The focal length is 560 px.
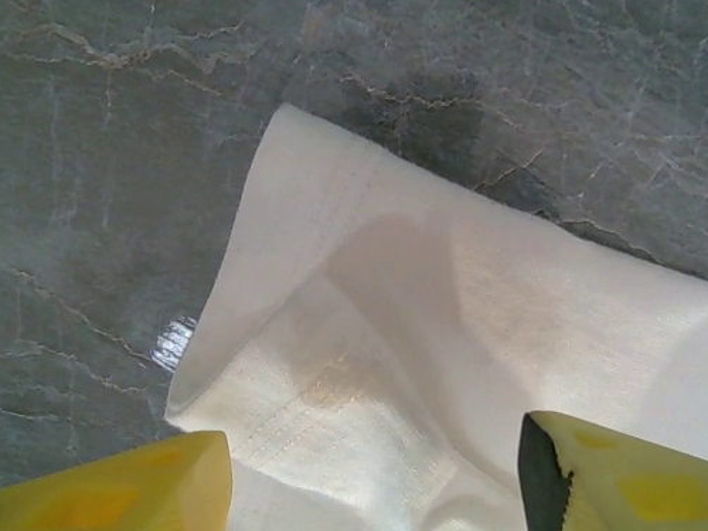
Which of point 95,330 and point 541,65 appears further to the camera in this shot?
point 95,330

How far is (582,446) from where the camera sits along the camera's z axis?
0.259 ft

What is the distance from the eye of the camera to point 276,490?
140 millimetres

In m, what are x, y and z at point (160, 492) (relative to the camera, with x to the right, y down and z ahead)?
(-0.024, 0.028, 0.071)

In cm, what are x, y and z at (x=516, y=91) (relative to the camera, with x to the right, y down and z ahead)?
(3.4, -3.6, 11.4)

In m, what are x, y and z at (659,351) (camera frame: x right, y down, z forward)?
(0.066, 0.019, 0.119)

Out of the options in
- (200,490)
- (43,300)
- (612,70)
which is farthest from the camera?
(43,300)

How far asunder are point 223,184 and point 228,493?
6.4cm

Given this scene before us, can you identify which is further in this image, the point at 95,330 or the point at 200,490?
the point at 95,330

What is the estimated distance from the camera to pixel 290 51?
11.7 centimetres

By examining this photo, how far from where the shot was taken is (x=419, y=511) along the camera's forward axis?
0.388 feet

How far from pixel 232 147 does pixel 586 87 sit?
77 mm

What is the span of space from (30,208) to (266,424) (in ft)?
0.25

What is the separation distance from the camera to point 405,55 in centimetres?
11.5

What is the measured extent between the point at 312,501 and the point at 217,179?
82 mm

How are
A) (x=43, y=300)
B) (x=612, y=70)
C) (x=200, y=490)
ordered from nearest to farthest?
(x=200, y=490) → (x=612, y=70) → (x=43, y=300)

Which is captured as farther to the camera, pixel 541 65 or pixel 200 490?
pixel 541 65

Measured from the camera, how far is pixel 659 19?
0.11 metres

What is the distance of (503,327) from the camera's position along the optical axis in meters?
0.11

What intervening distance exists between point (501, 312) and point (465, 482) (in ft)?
0.12

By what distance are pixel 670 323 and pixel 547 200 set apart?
0.04 m

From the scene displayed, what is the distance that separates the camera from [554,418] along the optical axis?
0.292 feet

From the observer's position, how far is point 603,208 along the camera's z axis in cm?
11.8
